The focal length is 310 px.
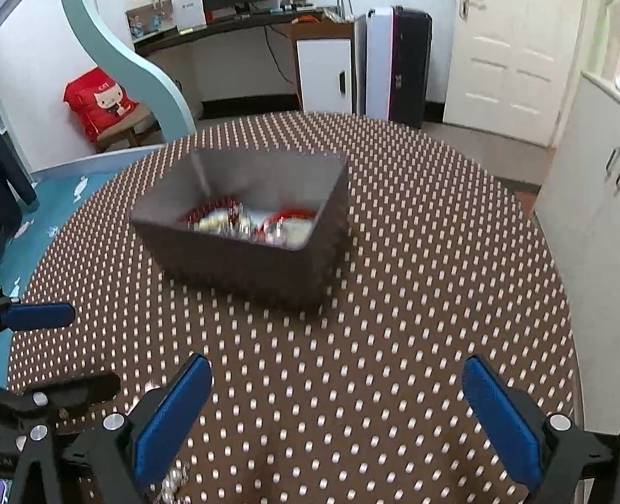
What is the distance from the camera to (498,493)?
0.110 m

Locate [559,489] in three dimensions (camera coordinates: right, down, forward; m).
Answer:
(0.049, 0.047, 0.033)

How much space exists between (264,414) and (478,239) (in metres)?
0.214

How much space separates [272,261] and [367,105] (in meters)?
1.673

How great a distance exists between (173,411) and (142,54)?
7.281ft

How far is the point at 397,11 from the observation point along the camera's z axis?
45.10 inches

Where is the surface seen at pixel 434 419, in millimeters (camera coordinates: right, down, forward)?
(70, 96, 150)

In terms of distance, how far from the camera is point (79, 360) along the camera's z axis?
0.650ft

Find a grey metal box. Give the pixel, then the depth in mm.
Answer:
(256, 254), 176 mm

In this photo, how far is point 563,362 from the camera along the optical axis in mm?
154

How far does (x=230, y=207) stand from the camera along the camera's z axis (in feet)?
0.929

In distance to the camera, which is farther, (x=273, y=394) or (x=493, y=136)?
(x=493, y=136)

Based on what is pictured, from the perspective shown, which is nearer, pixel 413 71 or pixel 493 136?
pixel 413 71

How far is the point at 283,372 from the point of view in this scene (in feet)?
0.605

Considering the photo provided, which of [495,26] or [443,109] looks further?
[443,109]

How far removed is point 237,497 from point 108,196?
385 mm

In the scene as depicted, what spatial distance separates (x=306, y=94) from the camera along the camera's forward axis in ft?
4.855

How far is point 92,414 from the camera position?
0.164 m
